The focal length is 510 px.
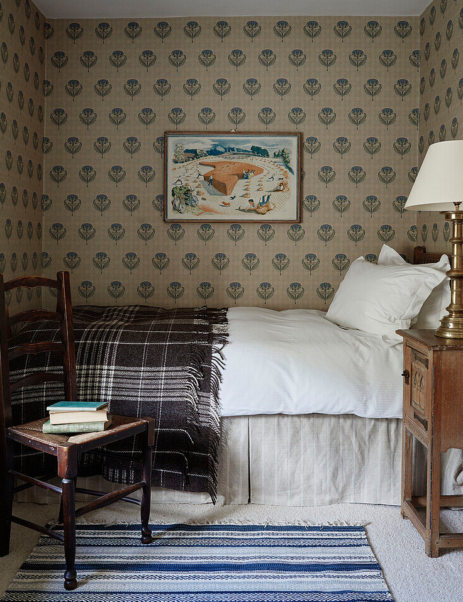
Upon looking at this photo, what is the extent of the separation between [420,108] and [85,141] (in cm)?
233

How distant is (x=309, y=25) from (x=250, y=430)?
109 inches

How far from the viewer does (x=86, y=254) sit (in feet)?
11.9

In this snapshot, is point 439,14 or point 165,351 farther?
point 439,14

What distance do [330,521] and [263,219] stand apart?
6.63ft

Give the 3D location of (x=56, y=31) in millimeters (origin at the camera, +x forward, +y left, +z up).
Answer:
(3543, 1214, 1870)

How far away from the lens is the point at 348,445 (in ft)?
7.63

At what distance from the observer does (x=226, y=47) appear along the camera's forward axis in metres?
3.50

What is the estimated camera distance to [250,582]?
1.82 meters

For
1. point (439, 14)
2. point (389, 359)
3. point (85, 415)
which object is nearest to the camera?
point (85, 415)

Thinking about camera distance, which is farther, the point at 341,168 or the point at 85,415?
the point at 341,168

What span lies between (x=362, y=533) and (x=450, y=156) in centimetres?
158

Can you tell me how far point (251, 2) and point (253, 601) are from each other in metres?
3.31

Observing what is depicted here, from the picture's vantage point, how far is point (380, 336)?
247 cm

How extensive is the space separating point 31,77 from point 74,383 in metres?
2.20

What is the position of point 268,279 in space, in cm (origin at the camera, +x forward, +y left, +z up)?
(360, -26, 15)

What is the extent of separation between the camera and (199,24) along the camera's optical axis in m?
3.50

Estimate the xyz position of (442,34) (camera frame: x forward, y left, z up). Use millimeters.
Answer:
(3030, -1271, 1604)

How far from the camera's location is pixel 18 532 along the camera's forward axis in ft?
7.03

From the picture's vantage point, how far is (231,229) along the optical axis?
3.58m

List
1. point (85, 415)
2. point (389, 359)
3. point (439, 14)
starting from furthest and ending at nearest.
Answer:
1. point (439, 14)
2. point (389, 359)
3. point (85, 415)

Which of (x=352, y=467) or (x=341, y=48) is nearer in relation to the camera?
(x=352, y=467)

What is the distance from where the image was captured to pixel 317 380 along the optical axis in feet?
7.37
